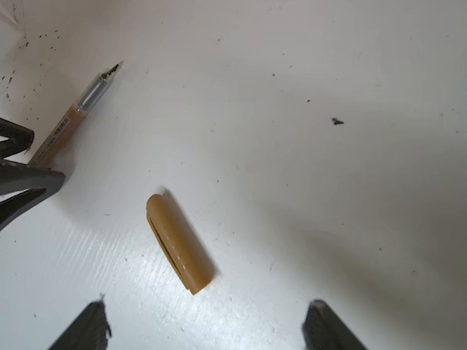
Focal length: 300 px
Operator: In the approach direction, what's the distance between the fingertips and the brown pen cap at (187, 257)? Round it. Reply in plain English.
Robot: Ignoring sideways offset, the brown pen cap at (187, 257) is ahead of the fingertips along the gripper's axis by 6 cm.
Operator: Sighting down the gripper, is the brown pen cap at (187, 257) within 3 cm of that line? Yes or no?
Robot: No.
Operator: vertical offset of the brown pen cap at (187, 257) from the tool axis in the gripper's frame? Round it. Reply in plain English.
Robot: The TCP, moving up or down in the tool frame to center on the brown pen cap at (187, 257), needs to go 4 cm down.
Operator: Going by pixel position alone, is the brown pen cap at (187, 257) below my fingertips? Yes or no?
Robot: No.
